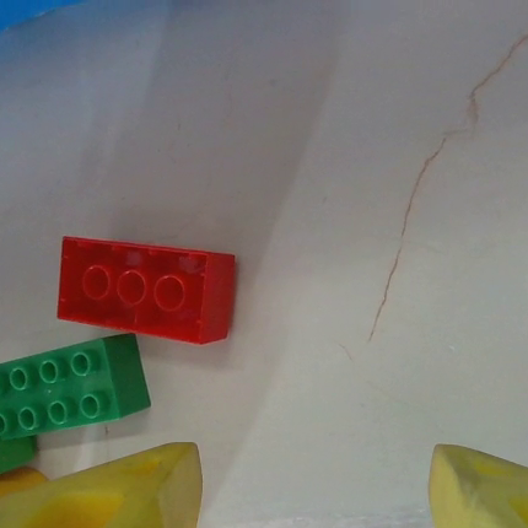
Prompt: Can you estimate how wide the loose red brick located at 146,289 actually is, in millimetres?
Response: 32mm.

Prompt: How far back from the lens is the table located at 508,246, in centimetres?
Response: 15.3cm.

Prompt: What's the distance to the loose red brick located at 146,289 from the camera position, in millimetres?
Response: 171mm.

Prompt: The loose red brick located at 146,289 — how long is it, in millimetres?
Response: 67mm.

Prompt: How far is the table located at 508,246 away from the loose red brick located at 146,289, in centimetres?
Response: 12.3cm.

